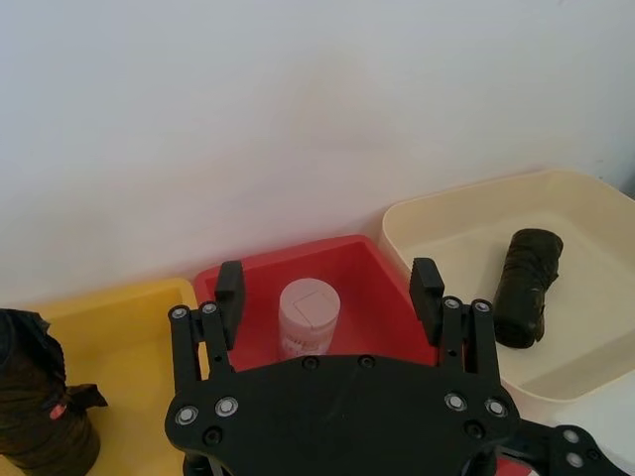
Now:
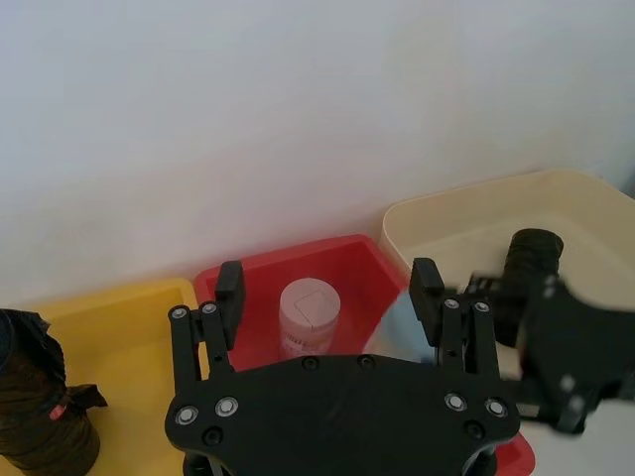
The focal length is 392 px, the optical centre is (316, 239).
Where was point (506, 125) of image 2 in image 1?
[505, 125]
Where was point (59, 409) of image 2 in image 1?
[59, 408]
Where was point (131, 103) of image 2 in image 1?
[131, 104]
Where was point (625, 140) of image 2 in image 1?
[625, 140]
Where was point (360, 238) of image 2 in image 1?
[360, 238]
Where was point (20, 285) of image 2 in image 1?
[20, 285]
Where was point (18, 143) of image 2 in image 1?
[18, 143]
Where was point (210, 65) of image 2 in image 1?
[210, 66]
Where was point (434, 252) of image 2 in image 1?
[433, 252]
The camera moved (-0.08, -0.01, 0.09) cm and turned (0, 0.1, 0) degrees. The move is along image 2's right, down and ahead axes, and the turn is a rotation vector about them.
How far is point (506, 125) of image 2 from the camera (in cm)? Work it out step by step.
Match in image 1: (505, 125)
Lens distortion: small
With the camera's turn undone = (505, 125) rotated by (0, -0.1, 0) degrees = (504, 125)
Disparity in x = 504 - 506 = -2 px, too small to triangulate
Depth ≈ 48.2 cm
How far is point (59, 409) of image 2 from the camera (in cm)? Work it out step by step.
Match in image 1: (59, 408)
Lens distortion: small
With the camera's turn undone = (59, 408) rotated by (0, -0.1, 0) degrees = (58, 408)
Disparity in x = 58 - 59 = -1 px, too small to triangulate
Depth ≈ 23.3 cm
